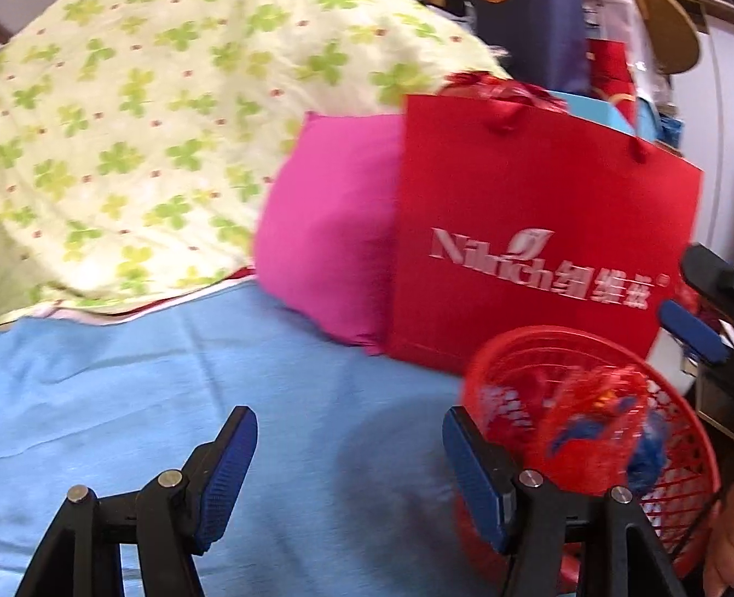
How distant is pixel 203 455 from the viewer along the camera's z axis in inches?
3.11

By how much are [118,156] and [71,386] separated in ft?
2.059

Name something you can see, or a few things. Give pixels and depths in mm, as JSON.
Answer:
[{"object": "clover-print quilt", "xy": [173, 130], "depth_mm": 722}, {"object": "red gift bag", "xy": [539, 245], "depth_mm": 288}]

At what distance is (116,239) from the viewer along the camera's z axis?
651mm

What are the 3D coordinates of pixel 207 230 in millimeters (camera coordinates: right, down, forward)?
(-400, -179, 777)

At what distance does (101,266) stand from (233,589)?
2.404 ft

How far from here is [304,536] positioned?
8.97 inches

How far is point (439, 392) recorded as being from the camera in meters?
0.398

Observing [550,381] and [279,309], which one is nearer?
[550,381]

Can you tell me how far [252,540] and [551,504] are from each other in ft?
0.865

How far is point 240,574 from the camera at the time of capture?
18.8 centimetres

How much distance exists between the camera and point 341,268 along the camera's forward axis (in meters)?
0.456

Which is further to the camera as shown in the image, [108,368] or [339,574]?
[108,368]

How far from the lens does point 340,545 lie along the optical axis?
0.223 m

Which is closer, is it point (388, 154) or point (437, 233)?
point (437, 233)

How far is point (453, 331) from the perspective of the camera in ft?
1.269

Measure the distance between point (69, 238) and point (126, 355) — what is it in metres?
0.412

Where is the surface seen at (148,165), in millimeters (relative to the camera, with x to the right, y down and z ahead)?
(-572, -371, 710)
